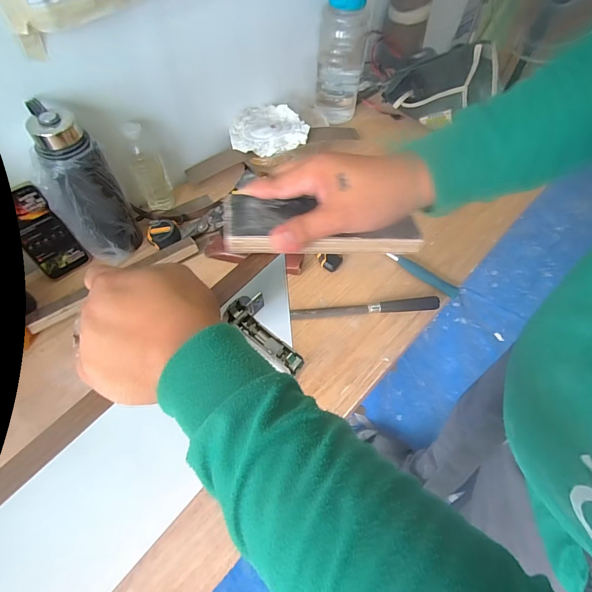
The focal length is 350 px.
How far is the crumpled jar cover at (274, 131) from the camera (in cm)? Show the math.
Opposite edges: (229, 139), (308, 124)
Actual size ≈ 19.0 cm
Apparent size = √((308 - 229)² + (139 - 124)²) = 80 px
Distance = focal length · actual size / apparent size = 350 · 19.0 / 80 = 83.1 cm
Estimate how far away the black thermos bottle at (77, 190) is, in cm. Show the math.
Opposite edges: (32, 98), (119, 262)
Actual size ≈ 31.9 cm
Apparent size = √((119 - 32)² + (262 - 98)²) = 186 px
Distance = focal length · actual size / apparent size = 350 · 31.9 / 186 = 60.0 cm
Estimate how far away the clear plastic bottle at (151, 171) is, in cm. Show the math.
Opposite edges: (129, 121), (164, 211)
Actual size ≈ 19.6 cm
Apparent size = √((164 - 129)² + (211 - 121)²) = 97 px
Distance = focal length · actual size / apparent size = 350 · 19.6 / 97 = 70.7 cm
